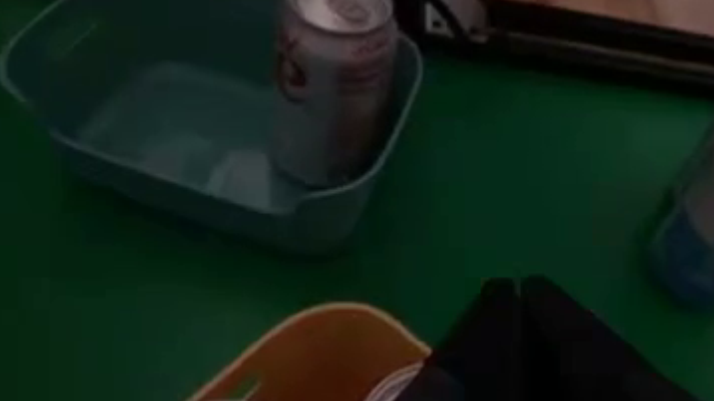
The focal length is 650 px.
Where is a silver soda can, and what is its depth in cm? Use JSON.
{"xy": [338, 38], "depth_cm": 32.6}
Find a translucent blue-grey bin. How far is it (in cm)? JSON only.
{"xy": [138, 66], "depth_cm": 43.6}
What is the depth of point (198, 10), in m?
0.429
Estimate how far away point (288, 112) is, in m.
0.363
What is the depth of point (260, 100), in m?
0.457
